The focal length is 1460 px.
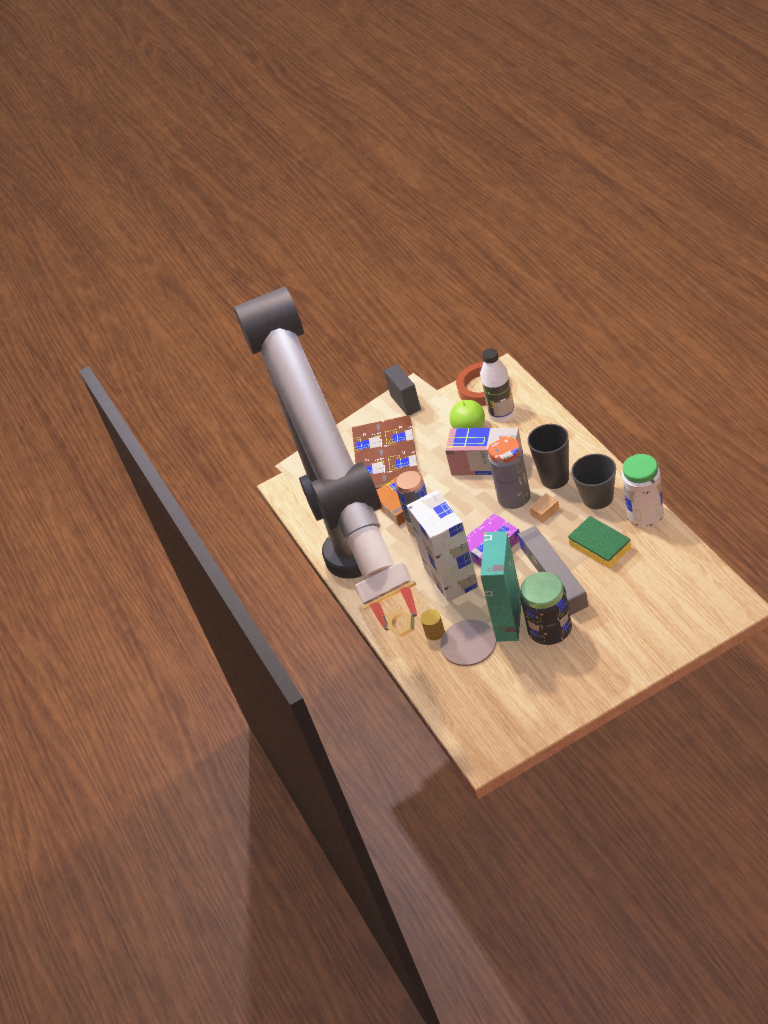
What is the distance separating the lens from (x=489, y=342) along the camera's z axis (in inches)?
162.44

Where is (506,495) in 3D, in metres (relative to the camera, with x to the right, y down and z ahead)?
(0.228, -0.031, 2.714)

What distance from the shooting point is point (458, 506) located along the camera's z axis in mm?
2779

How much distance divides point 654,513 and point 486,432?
0.374 meters

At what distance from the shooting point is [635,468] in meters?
2.570

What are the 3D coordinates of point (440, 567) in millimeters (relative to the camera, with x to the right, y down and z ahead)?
(99, 97, 2556)

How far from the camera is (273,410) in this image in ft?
13.516

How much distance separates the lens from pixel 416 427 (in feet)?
9.684

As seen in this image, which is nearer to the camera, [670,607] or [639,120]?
[670,607]

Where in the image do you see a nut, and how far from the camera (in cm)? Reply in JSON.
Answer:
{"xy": [394, 617], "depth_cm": 233.4}

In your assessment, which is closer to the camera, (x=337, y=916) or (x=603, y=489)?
(x=603, y=489)

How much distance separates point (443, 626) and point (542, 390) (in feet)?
2.045

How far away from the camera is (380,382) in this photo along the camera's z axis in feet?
13.472

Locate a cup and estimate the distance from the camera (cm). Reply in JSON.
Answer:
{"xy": [595, 479], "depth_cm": 272.5}

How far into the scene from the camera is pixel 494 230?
4474 mm

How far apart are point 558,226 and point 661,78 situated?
817 mm

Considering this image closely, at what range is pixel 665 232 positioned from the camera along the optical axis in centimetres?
429.7

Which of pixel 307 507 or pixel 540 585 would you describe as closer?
pixel 540 585

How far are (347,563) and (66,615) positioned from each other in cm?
130.3
